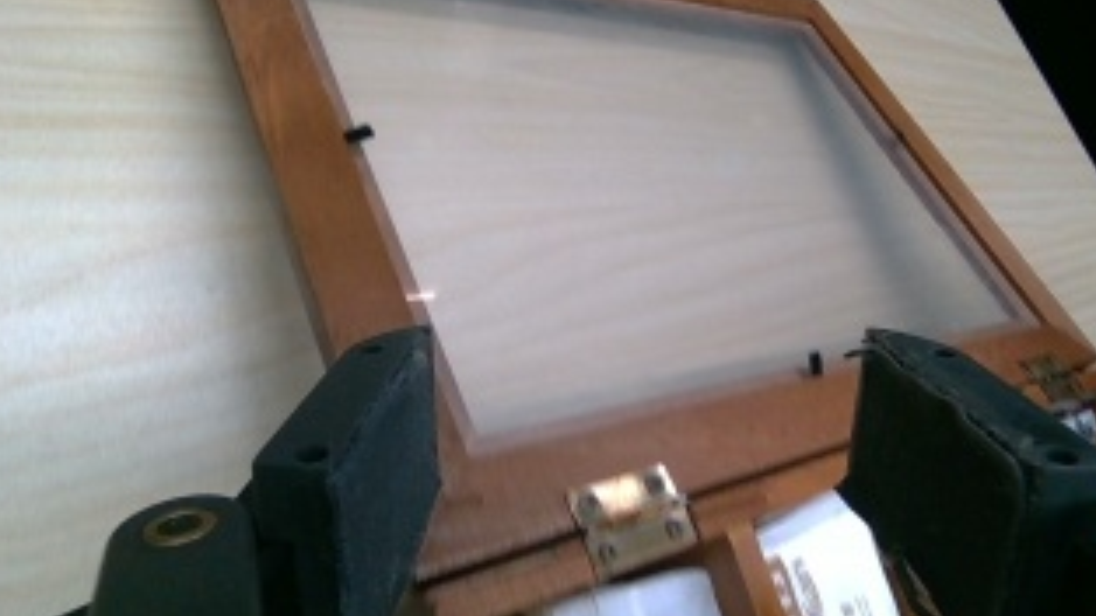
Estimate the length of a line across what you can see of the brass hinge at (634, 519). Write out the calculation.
Physical span ≈ 1.6 cm
Endpoints: (618, 476), (650, 558)
Span in the image = √((650 − 618)² + (558 − 476)²) = 88 px
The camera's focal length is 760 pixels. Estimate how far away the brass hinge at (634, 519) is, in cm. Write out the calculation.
Depth = focal length × physical span / span in the image = 760 × 1.6 / 88 = 13.8 cm
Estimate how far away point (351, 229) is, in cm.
15.0
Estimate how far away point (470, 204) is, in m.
0.215
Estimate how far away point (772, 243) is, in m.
0.280
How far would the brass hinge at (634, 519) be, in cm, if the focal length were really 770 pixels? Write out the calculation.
Depth = focal length × physical span / span in the image = 770 × 1.6 / 88 = 14.0 cm
